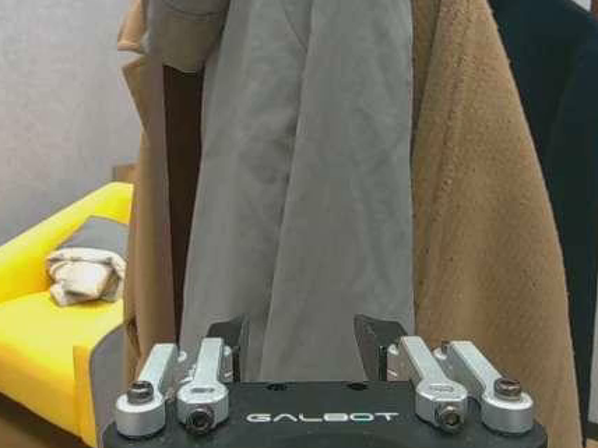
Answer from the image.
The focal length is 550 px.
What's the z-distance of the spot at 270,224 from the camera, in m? 0.275
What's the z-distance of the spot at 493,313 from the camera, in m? 0.340
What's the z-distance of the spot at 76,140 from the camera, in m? 2.307
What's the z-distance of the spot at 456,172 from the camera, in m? 0.323
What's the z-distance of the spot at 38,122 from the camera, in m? 2.152
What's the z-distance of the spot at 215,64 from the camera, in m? 0.368
